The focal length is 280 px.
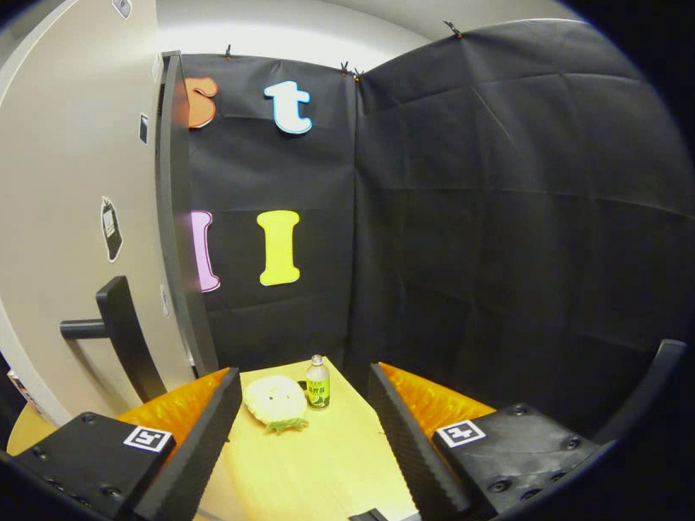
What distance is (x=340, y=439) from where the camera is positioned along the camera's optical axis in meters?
0.56

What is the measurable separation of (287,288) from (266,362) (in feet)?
1.23

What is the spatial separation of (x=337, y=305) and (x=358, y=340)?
0.22 m

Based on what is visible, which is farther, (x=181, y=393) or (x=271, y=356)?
(x=271, y=356)

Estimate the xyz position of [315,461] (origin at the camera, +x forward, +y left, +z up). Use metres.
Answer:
(0.486, 0.048, -0.540)

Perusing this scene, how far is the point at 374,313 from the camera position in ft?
3.75

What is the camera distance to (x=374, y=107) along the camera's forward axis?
0.92m

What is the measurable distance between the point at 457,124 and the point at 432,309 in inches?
25.85

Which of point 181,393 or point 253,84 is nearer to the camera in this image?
point 181,393

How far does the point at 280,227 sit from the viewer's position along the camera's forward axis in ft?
3.17

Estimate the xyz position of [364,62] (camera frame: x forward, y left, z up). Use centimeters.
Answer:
(99.7, -13.0, 105.6)

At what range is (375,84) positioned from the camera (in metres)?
0.88

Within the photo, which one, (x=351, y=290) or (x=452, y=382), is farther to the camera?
(x=351, y=290)

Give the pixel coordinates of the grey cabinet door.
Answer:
[75,218]

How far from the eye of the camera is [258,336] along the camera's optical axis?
3.289 feet

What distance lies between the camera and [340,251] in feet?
3.62

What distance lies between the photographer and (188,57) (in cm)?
64.3

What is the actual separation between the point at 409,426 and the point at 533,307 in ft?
2.26

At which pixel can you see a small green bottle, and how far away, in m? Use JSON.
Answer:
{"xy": [317, 382], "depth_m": 0.644}

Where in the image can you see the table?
(307, 465)
